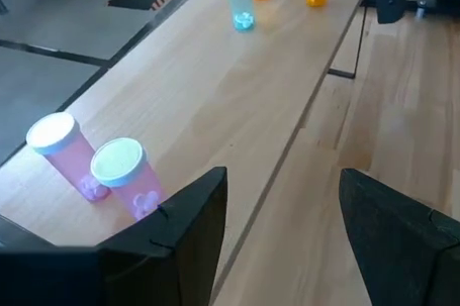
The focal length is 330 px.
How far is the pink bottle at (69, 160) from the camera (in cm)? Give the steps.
Real span ≈ 2.3 cm
Opposite edges: (59, 171), (88, 142)
Span in pixels = √((88 - 59)² + (171 - 142)²) = 41 px
Depth = focal length · real span / span in pixels = 330 · 2.3 / 41 = 18.5 cm
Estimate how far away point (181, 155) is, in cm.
23.9
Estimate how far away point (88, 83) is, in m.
1.93
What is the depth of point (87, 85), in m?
1.92
